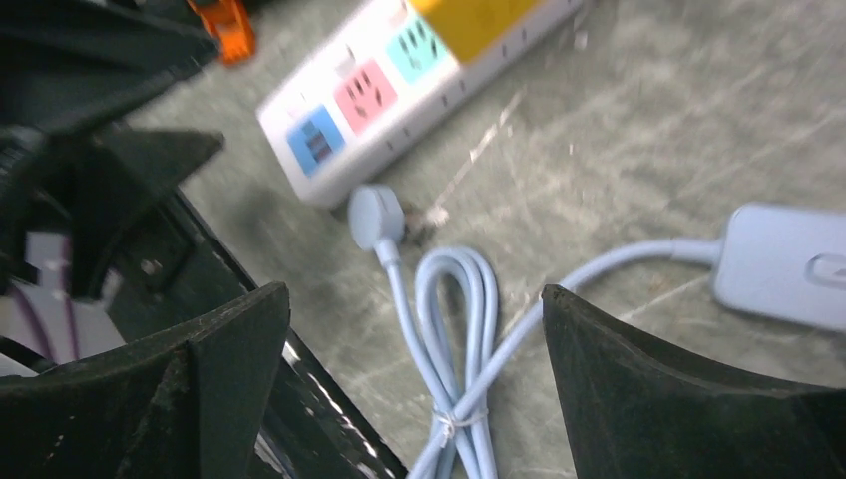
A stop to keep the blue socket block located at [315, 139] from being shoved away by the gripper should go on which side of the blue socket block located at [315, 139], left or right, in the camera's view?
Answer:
Left
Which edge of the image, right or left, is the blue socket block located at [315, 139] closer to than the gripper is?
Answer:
Left
